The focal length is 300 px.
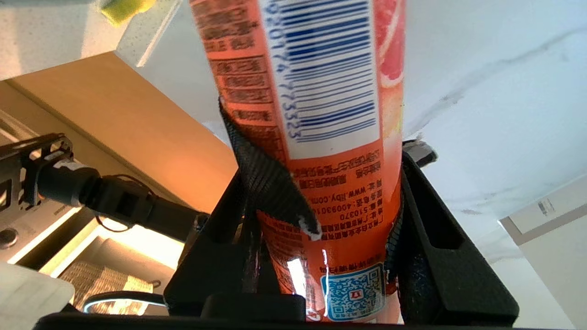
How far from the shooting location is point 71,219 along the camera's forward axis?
3.629 ft

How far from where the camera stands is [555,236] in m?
0.503

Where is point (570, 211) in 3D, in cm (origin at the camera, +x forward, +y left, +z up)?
(50.1, -47.1, -7.4)

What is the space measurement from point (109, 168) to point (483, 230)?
3.732 ft

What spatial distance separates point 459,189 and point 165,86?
586mm

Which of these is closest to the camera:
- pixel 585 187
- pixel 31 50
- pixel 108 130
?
pixel 31 50

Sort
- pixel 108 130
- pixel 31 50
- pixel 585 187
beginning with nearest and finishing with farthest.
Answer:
pixel 31 50, pixel 585 187, pixel 108 130

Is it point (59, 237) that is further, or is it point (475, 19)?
point (59, 237)

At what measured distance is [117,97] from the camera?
919 mm

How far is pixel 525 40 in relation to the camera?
16.58 inches

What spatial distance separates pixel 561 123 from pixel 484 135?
107 mm

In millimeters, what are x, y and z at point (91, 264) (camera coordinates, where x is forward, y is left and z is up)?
(1159, 791, -376)

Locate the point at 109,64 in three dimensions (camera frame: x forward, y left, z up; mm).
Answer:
(869, 540, 306)

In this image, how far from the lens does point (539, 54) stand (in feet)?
1.400

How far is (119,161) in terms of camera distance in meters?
1.063

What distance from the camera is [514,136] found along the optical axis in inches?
19.66

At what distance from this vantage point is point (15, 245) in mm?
841

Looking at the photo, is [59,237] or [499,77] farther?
[59,237]

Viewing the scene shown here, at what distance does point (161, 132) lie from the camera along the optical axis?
38.04 inches

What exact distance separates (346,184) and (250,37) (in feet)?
0.140

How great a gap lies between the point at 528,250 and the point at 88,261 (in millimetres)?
1394

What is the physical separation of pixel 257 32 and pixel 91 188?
22.73 inches

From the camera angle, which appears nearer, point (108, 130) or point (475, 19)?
point (475, 19)
